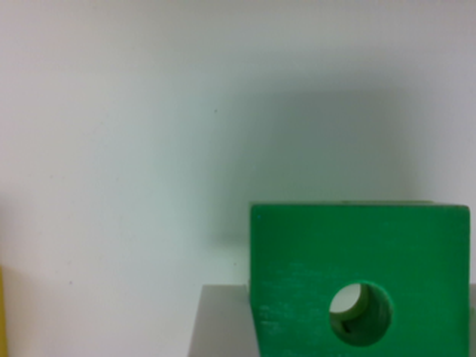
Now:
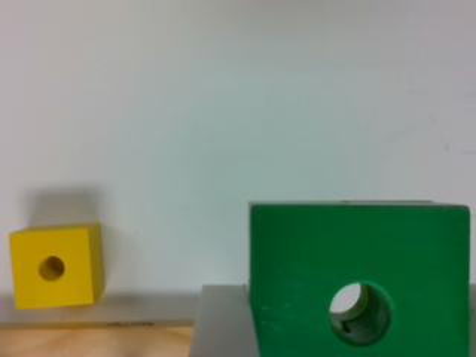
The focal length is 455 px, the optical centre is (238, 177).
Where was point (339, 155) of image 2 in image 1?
[454, 147]
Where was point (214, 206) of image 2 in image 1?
[221, 238]
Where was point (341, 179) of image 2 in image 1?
[455, 191]
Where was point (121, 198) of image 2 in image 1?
[40, 222]
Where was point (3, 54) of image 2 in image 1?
out of view
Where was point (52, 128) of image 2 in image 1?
out of view
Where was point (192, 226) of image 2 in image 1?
[178, 277]
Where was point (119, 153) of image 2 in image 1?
[38, 135]
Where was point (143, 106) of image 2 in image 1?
[87, 43]
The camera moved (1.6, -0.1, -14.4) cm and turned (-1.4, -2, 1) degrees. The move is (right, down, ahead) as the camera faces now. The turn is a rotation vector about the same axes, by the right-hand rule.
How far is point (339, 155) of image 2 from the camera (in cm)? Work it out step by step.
Same point in image 1: (454, 147)
Lens distortion: small
Without the rotation = (454, 147) rotated by (1.4, 2, -1) degrees = (474, 131)
Shift in x = 474 - 339 = 135 px
Pixels from centre = 474 - 238 = 236 px
Depth = (focal length · move right - pixels from centre · move ahead) / shift = (455 · 1.6 - 236 · (-14.4)) / 135 = (728 - (-3398.4)) / 135 = 4126.4 / 135 = 30.6 cm
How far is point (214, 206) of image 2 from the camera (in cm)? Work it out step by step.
Same point in image 1: (221, 238)
Lens distortion: small
Without the rotation = (221, 238) rotated by (1.4, 2, -1) degrees = (238, 227)
Shift in x = 238 - 214 = 24 px
Pixels from centre = 238 - 238 = 0 px
Depth = (focal length · move right - pixels from centre · move ahead) / shift = (455 · 1.6 - 0 · (-14.4)) / 24 = (728 - 0) / 24 = 728 / 24 = 30.3 cm
